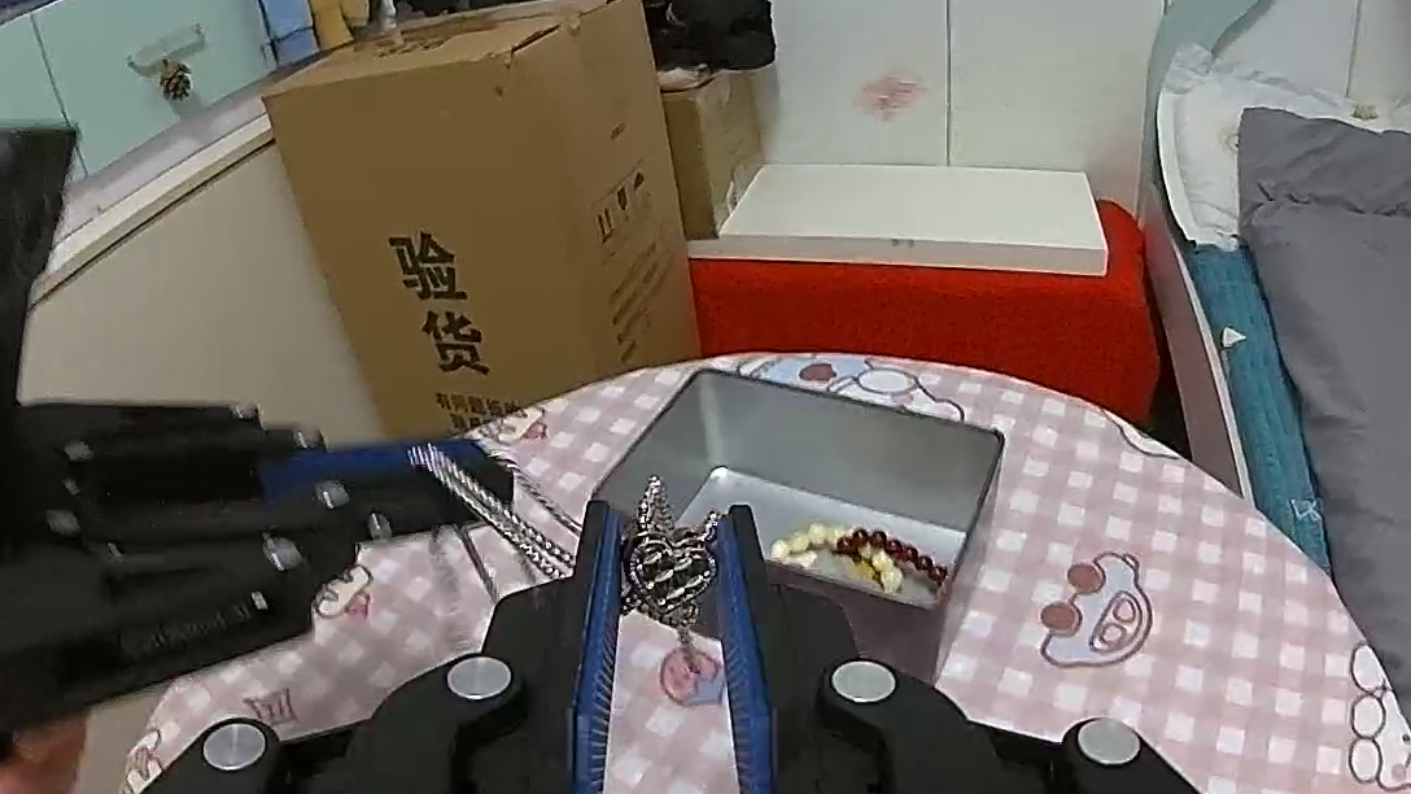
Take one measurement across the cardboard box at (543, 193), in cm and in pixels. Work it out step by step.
True size ≈ 52.4 cm
Edge pixels: (321, 264), (668, 154)
Size in the image = √((668 - 321)² + (264 - 154)²) = 364 px
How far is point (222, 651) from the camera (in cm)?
12.2
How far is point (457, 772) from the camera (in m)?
0.06
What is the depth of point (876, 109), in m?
1.40
